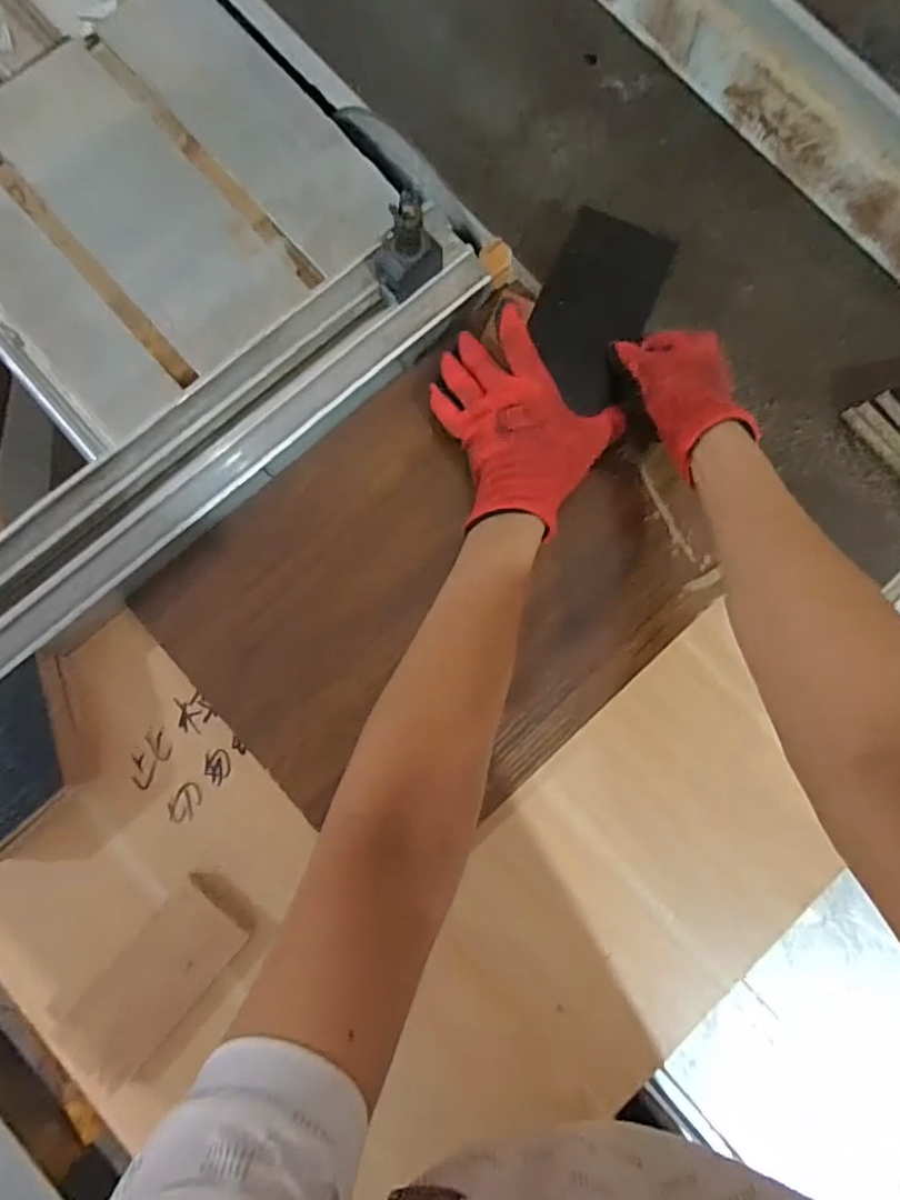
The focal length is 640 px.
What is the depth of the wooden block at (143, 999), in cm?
49.0
